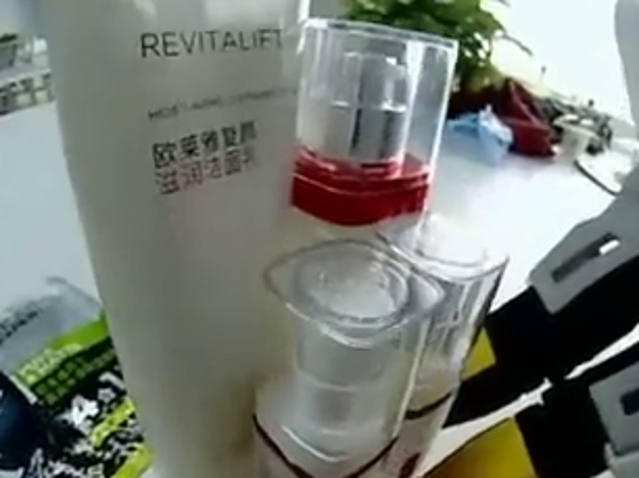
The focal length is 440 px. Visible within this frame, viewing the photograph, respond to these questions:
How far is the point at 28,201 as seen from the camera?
0.386 m

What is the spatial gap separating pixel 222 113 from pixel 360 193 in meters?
0.042

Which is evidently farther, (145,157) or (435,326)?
(435,326)

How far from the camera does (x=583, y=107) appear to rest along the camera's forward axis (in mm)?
1258

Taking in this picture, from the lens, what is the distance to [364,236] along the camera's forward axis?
9.8cm

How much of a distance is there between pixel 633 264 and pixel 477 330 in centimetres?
6.1

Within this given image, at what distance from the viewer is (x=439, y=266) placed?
0.302ft

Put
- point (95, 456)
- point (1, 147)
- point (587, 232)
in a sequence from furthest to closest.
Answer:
1. point (1, 147)
2. point (95, 456)
3. point (587, 232)

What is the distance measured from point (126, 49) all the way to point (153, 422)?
0.083 m

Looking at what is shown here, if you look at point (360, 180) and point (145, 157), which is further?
point (360, 180)

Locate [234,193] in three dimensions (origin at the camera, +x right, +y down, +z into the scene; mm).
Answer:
(-15, -9, 81)

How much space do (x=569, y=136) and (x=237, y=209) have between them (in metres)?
1.054

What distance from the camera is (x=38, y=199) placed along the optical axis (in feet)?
1.277

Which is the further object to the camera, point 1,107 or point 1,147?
point 1,107

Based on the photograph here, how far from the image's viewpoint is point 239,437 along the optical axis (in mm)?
109

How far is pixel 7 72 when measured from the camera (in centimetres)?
208.1

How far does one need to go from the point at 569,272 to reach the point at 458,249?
5.9 centimetres

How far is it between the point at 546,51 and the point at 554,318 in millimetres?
2343

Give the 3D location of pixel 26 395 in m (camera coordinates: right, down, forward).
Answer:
(-0.148, 0.070, 0.177)

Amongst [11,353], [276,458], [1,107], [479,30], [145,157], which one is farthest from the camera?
[1,107]

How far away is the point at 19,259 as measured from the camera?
0.290m

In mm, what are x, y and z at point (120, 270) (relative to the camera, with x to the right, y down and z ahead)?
(-35, 4, 72)

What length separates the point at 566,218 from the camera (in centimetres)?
52.1
